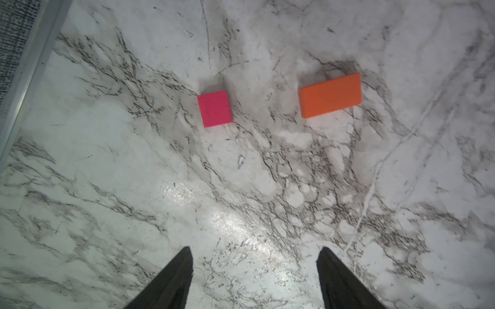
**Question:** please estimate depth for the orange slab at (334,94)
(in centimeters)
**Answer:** 17.7

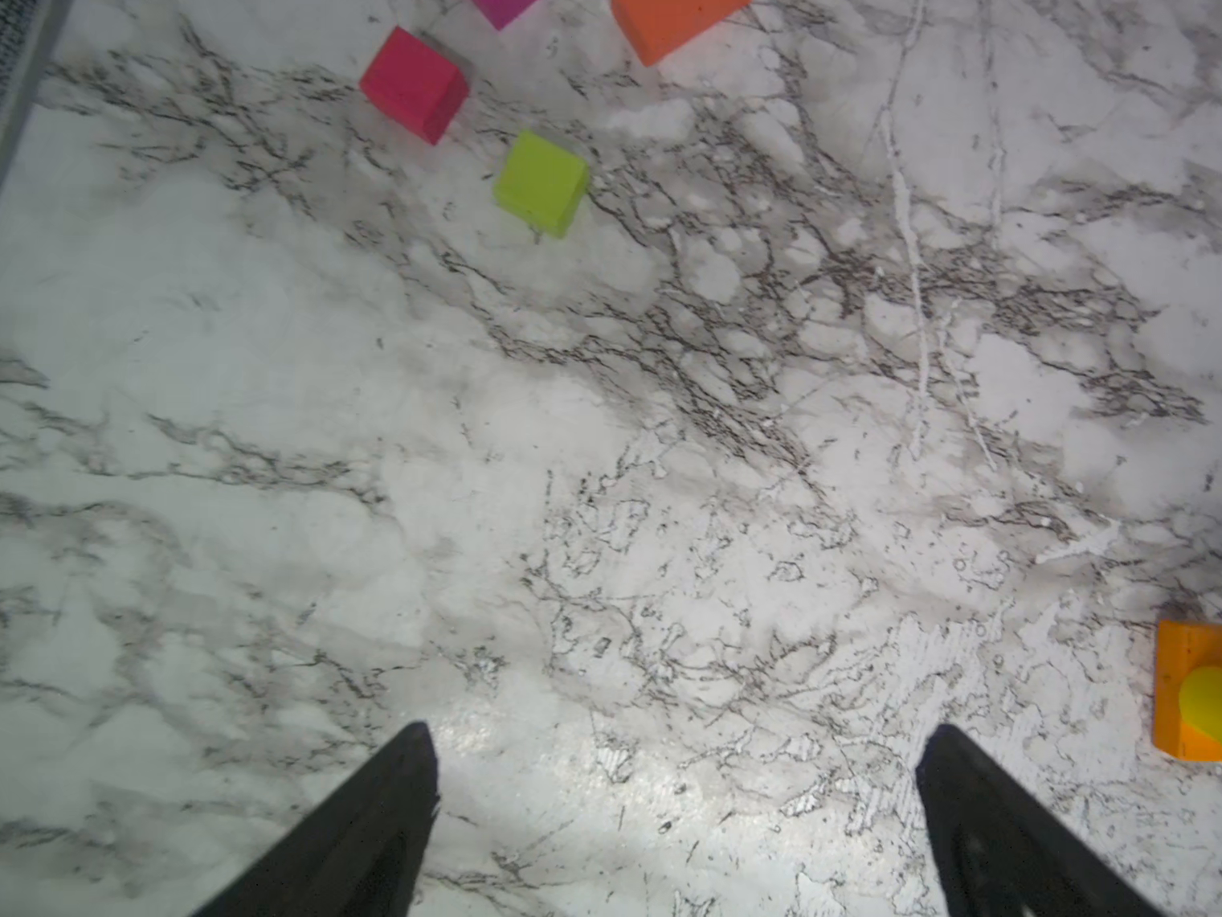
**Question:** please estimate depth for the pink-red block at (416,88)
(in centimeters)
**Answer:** 22.5

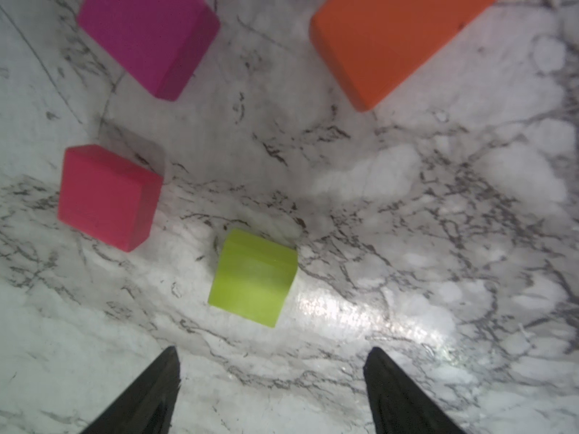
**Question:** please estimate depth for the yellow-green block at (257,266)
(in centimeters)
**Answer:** 9.4

